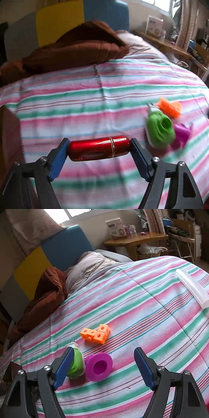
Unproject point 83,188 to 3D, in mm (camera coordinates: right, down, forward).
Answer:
(-29, 120, 102)

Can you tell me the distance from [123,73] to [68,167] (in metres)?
0.26

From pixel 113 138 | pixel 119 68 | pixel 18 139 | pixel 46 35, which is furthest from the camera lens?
pixel 46 35

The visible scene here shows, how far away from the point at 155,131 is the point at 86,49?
0.866 feet

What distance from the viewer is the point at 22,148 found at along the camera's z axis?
123 millimetres

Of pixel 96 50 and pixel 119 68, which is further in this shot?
pixel 119 68

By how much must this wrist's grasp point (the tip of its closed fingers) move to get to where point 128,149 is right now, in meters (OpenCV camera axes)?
(0.033, 0.003, -0.031)

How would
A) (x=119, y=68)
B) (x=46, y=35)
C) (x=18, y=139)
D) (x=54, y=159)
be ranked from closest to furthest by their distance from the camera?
(x=54, y=159)
(x=18, y=139)
(x=119, y=68)
(x=46, y=35)

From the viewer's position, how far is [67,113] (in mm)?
180

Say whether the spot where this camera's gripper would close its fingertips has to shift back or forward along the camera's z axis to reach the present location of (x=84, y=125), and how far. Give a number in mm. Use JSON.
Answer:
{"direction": "forward", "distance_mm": 42}

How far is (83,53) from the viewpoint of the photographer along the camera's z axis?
0.25 m

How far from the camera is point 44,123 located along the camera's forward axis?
0.16 meters

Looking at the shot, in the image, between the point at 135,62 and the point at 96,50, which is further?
the point at 135,62

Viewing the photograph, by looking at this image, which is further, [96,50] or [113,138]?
[96,50]

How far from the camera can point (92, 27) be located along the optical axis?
0.32 metres

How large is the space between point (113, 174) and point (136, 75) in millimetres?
259

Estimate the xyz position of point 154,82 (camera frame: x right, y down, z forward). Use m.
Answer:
(0.148, -0.067, 0.261)

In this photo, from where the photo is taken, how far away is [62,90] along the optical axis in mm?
218

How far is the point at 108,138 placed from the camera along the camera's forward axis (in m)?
0.10

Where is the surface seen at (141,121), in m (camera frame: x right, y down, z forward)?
(0.074, 0.032, 0.182)

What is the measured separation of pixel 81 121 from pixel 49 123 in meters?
0.06

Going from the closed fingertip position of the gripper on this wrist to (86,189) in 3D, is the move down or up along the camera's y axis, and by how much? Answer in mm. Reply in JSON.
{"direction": "down", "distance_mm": 76}

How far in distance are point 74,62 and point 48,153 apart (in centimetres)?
24.8

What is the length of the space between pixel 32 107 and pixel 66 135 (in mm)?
112

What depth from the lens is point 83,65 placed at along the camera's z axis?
0.930ft

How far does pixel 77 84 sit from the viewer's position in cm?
23.4

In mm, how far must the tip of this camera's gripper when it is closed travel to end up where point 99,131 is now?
37
